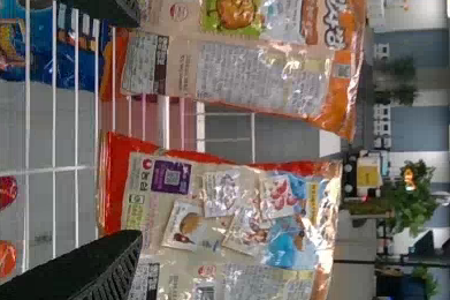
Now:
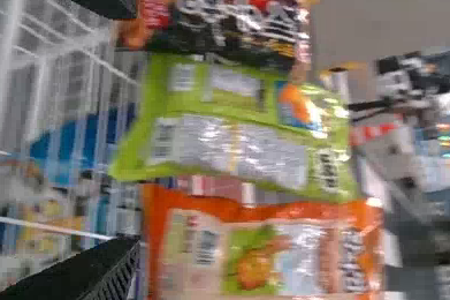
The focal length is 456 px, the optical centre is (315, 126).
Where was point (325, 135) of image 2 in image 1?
out of view
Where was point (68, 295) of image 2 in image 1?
on the gripper
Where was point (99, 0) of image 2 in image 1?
on the gripper
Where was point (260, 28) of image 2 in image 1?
out of view
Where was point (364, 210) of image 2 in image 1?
out of view
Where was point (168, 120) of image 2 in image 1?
out of view
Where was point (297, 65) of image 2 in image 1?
out of view
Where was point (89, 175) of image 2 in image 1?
out of view
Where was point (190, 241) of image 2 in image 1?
out of view
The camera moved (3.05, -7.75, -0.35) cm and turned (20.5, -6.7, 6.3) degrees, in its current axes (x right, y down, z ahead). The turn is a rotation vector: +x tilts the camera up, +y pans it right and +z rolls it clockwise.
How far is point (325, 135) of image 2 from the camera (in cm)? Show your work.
Same point in image 1: out of view, so can't triangulate
Estimated depth ≈ 48.4 cm
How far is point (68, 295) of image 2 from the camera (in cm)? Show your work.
Same point in image 1: it moves with the camera, so can't triangulate
Estimated depth ≈ 11.9 cm
